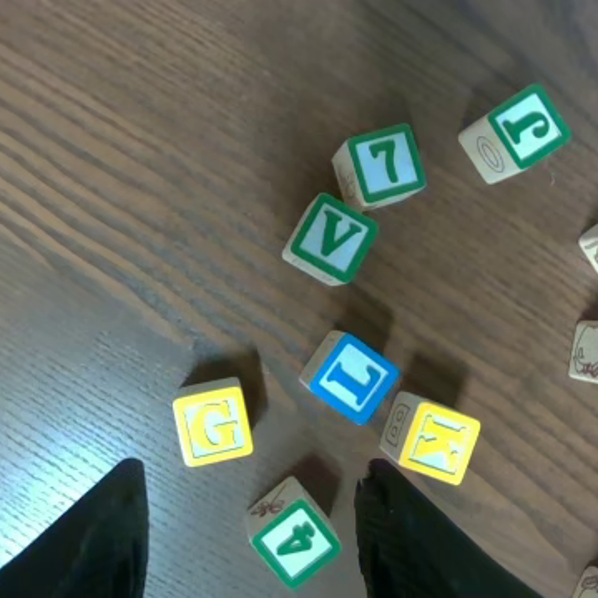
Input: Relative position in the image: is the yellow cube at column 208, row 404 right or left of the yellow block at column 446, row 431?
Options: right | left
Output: left
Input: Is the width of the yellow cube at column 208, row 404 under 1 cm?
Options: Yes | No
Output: No
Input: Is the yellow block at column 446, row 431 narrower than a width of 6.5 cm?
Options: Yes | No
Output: Yes
